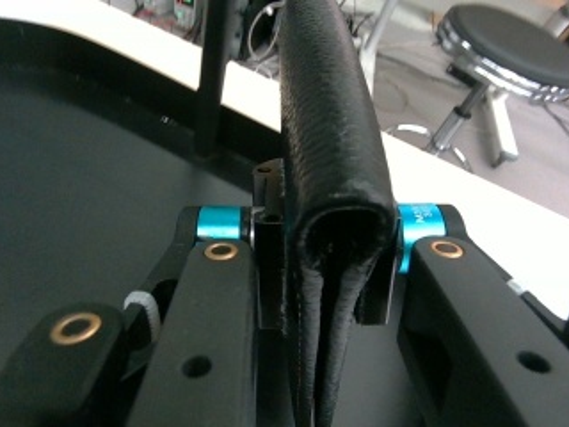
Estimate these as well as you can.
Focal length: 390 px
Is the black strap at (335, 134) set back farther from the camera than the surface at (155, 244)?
No.

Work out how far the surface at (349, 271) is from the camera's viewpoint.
About 2.8 in.

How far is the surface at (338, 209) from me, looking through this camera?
About 2.5 in.

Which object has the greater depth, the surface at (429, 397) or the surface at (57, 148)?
The surface at (57, 148).

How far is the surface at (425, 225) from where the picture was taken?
About 3.6 in.

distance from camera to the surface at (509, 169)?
About 55.5 in.

